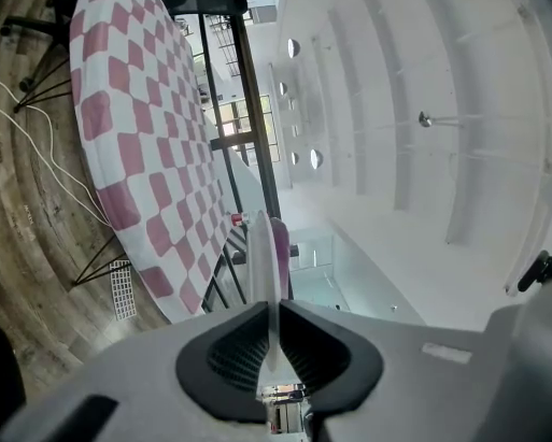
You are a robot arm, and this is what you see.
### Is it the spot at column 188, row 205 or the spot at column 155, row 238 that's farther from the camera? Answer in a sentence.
That would be the spot at column 188, row 205.

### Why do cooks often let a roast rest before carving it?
So it keeps its juices

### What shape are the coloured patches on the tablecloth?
Roughly square

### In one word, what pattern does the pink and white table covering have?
Checkered

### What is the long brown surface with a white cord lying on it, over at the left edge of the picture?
It is a wood-look plank floor.

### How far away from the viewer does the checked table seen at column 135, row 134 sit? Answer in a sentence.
The checked table seen at column 135, row 134 sits about 26.3 cm away.

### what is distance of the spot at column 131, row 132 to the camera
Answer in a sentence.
I'd estimate 25.3 cm.

